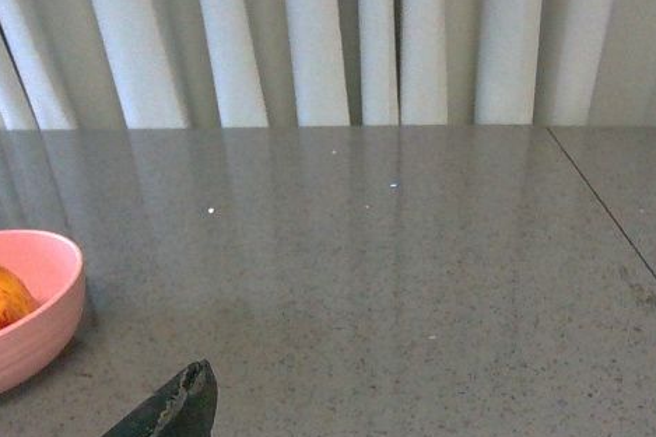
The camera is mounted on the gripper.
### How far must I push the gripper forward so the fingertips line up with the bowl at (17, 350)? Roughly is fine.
Roughly 14 centimetres.

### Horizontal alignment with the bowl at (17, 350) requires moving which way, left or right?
Left.

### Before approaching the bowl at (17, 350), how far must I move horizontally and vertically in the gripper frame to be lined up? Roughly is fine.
Left 19 centimetres; down 12 centimetres.

